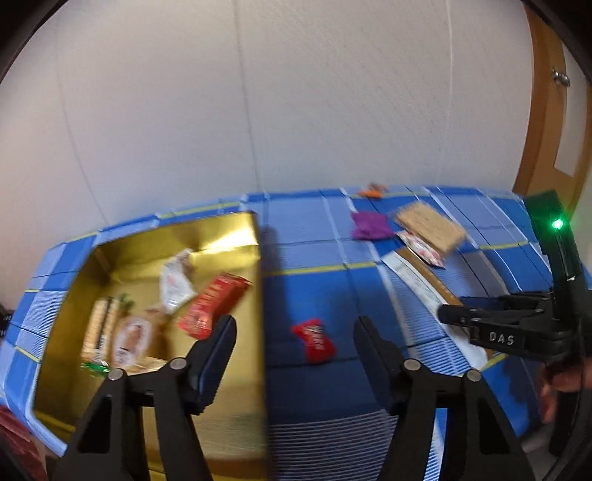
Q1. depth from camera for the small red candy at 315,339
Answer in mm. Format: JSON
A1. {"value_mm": 187}

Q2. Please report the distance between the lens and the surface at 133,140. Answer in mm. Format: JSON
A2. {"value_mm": 303}

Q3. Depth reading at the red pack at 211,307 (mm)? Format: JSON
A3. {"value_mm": 199}

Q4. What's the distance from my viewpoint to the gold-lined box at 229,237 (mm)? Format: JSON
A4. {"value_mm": 284}

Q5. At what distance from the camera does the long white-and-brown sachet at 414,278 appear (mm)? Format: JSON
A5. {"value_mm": 230}

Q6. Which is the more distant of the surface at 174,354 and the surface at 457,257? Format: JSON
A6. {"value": "surface at 457,257"}

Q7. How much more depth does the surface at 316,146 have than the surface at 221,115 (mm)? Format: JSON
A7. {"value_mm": 58}

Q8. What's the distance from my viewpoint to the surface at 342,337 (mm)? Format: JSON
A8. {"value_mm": 195}

